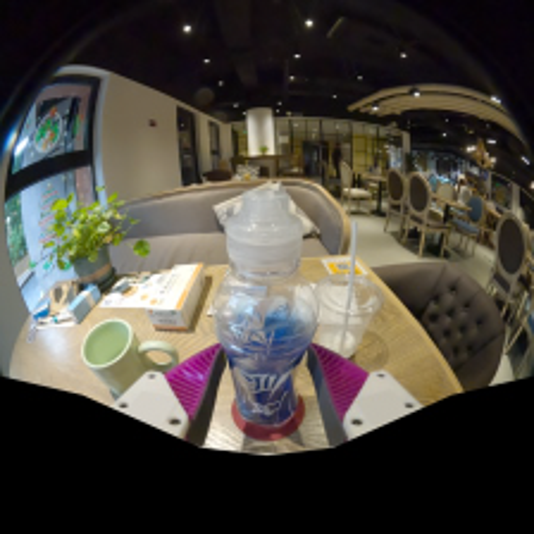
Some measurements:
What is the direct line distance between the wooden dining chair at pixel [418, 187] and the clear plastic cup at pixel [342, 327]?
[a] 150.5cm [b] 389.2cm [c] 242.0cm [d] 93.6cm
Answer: [c] 242.0cm
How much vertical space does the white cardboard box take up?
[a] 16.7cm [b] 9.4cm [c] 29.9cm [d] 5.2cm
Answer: [d] 5.2cm
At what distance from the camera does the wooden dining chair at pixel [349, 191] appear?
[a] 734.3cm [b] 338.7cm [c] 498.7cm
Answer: [b] 338.7cm
